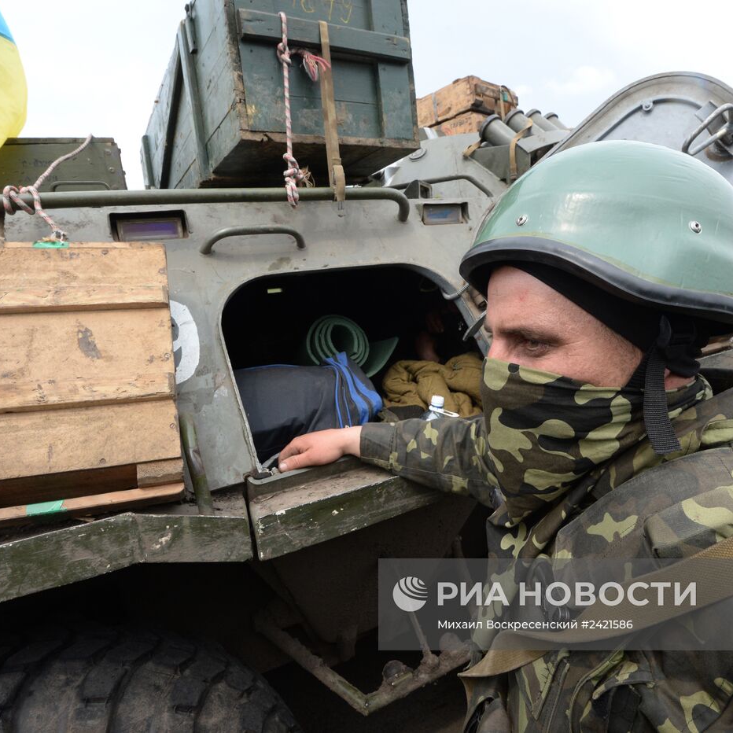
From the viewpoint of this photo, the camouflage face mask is 68.1 centimeters away.
